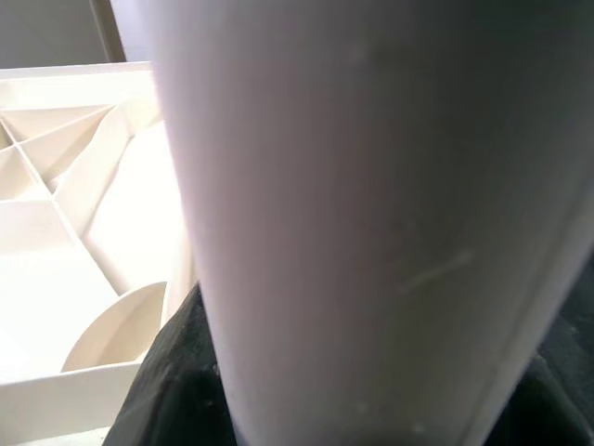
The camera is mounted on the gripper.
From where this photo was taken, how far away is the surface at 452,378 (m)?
0.062m
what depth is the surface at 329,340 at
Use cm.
6.0cm
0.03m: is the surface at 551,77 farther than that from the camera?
yes
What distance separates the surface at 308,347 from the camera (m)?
0.061m
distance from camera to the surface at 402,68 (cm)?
4.4cm
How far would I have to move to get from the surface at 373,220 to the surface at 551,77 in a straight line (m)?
0.027m
